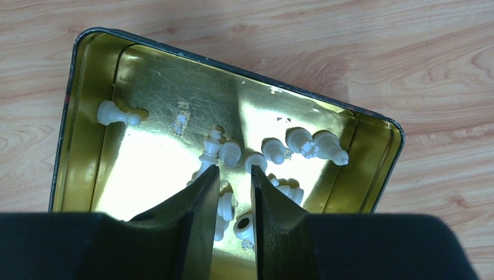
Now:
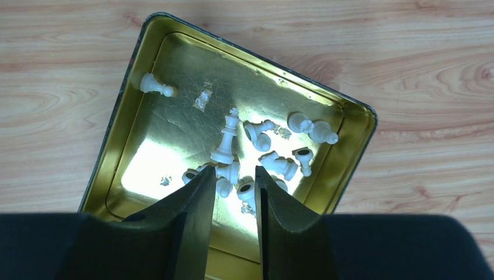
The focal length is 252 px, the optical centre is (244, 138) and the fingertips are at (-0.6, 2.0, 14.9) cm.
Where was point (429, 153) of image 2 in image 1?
[465, 156]
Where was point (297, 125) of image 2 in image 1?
[298, 147]
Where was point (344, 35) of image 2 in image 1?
[349, 22]
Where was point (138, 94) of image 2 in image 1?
[100, 126]
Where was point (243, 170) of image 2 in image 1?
[239, 197]
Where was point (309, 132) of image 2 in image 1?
[313, 155]
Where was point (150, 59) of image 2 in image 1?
[106, 83]
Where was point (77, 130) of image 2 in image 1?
[36, 175]
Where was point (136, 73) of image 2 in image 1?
[89, 103]
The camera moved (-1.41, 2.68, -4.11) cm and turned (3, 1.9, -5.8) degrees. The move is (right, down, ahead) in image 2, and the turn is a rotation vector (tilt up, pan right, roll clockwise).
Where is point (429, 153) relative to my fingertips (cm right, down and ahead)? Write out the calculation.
Match in image 1: (465, 156)
Lens distortion: small
Without the rotation = (465, 156) rotated by (-3, -1.9, 5.8) degrees = (449, 190)
Parallax in y = 190 - 153 = 37 px
Pixels from centre = 190 - 138 = 52 px
Depth = (focal length * move down - pixels from centre * move ahead) / parallax = (252 * 2.68 - 52 * (-4.11)) / 37 = (675.36 - (-213.72)) / 37 = 889.08 / 37 = 24.0 cm
Right of the camera ≈ 17.8 cm
Down from the camera ≈ 1.5 cm
Offset = (right, down, depth) - fingertips = (17.8, 1.5, 24.0) - (-0.6, 2.0, 14.9) = (18.4, -0.5, 9.1) cm
Is that point where the fingertips would close? no
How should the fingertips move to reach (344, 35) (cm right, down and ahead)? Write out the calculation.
Match in image 1: (349, 22)
Lens distortion: small
Without the rotation = (349, 22) rotated by (-3, -1.9, 5.8) degrees = (347, 49)
Parallax in y = 49 - 35 = 14 px
Pixels from centre = 49 - 138 = -89 px
Depth = (focal length * move down - pixels from centre * move ahead) / parallax = (252 * 2.68 - (-89) * (-4.11)) / 14 = (675.36 - 365.79) / 14 = 309.57 / 14 = 22.1 cm
Right of the camera = (x - centre x) * depth / focal length = (344 - 244) * 22.1 / 252 = 8.8 cm
Down from the camera = (y - centre y) * depth / focal length = (35 - 138) * 22.1 / 252 = -9.0 cm
Offset = (right, down, depth) - fingertips = (8.8, -9.0, 22.1) - (-0.6, 2.0, 14.9) = (9.4, -11.0, 7.2) cm
Is that point where the fingertips would close? no
